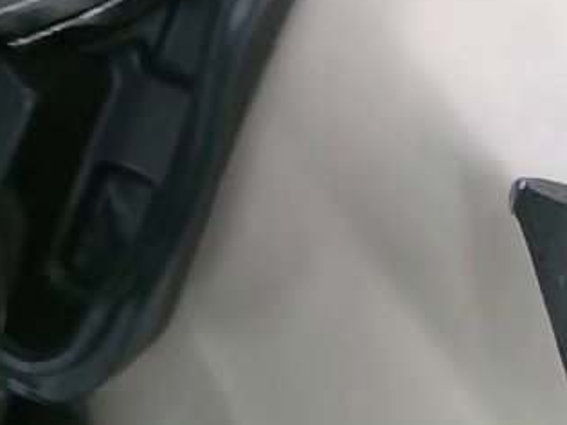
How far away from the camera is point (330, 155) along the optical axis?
12.1cm

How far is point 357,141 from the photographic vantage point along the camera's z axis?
0.393ft

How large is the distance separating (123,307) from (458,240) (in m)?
0.054

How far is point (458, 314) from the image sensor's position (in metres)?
0.117

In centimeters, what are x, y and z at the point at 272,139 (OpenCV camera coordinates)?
(-0.2, -1.3, 12.2)

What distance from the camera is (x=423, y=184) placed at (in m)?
0.118

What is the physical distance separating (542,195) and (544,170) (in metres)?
0.020

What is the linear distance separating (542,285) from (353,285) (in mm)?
33

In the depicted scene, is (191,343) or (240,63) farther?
(191,343)

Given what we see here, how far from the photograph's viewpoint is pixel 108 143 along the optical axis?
0.387 ft

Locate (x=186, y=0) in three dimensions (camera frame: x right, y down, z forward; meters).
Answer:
(-0.016, -0.034, 0.111)

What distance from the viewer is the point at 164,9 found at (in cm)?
11.2

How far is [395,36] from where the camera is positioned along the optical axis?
11.8cm

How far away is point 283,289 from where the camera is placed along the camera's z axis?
123mm

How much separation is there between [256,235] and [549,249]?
0.048m

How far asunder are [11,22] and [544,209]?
8.2 centimetres

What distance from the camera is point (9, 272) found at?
4.07 inches

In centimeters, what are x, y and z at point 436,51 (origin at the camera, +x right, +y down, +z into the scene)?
(2.5, -2.7, 11.7)

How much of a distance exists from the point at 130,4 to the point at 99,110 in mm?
20
